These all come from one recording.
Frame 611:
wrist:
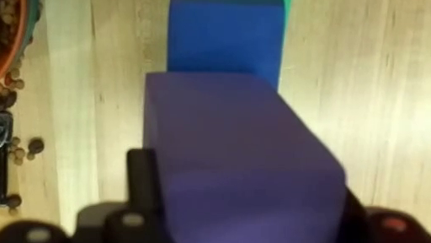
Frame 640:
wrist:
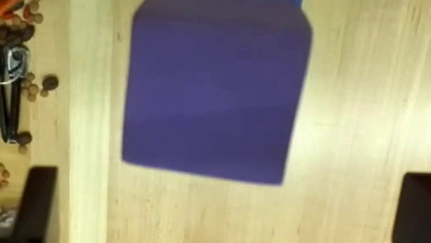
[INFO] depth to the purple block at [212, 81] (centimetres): 13.6
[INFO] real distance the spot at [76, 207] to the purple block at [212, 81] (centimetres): 29.9
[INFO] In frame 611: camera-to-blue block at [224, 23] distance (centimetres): 19.7
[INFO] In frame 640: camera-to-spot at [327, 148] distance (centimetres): 38.8
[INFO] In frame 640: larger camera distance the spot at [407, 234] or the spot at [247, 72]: spot at [407, 234]
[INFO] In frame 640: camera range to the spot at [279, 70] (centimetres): 13.3
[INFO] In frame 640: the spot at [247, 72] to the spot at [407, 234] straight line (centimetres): 6.4
